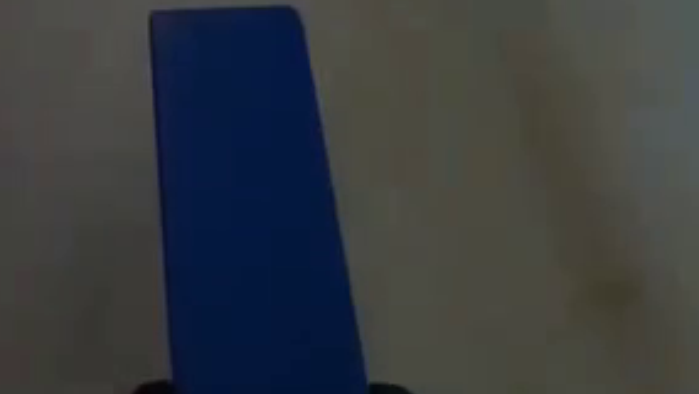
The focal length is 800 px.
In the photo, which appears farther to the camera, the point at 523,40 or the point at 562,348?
the point at 523,40

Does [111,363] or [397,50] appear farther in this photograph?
[397,50]

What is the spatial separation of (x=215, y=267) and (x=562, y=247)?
0.086 m

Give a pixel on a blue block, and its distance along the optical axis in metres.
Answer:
(254,252), 0.105 metres

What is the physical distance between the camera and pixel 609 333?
15.8 cm

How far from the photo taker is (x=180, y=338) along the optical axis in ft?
0.318

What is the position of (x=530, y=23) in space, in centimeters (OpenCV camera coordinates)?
(4.0, -3.9, 19.8)

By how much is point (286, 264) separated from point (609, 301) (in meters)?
0.081

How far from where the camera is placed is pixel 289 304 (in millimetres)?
102

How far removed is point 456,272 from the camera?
6.20 inches

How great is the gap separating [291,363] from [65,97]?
0.090m

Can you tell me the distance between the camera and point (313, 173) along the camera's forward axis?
11.4 cm

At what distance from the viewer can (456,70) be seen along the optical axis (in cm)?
18.5

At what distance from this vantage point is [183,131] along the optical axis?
0.373 ft

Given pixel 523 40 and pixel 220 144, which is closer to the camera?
pixel 220 144

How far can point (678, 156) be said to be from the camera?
18.6cm

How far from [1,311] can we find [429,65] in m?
0.105

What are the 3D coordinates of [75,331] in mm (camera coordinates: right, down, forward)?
(-48, 23, 133)
